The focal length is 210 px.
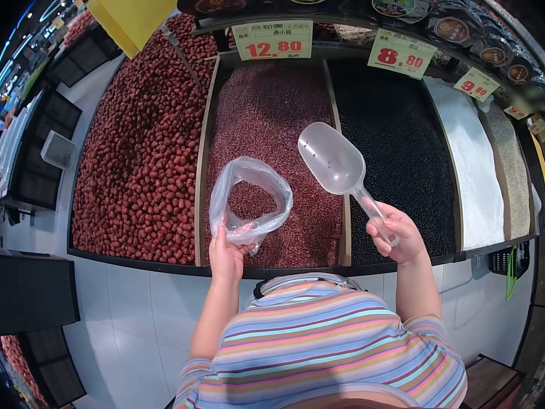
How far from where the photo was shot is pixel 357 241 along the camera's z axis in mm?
529

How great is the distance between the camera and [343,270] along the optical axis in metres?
0.54

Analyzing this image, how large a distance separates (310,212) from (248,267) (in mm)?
228

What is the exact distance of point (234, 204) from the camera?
527mm

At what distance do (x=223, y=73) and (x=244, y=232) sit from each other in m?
0.60

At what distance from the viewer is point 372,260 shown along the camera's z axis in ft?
1.69

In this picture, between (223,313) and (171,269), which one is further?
(171,269)

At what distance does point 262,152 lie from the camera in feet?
1.91

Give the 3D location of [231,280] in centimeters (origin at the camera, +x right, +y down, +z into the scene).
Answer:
(-7.8, 14.4, 37.5)

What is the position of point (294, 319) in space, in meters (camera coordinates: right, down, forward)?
(0.030, 0.157, 0.255)

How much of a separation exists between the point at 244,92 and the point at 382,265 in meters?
0.65

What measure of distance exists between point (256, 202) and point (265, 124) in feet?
0.76

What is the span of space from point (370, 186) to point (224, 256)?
0.42 m

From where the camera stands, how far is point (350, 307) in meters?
0.26

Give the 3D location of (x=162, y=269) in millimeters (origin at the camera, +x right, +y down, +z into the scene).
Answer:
(-338, 194, 556)

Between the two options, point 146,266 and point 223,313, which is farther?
point 146,266

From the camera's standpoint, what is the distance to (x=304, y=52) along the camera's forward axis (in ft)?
1.61

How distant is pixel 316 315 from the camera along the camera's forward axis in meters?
0.25

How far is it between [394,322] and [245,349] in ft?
0.67

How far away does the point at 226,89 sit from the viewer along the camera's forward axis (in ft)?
2.02
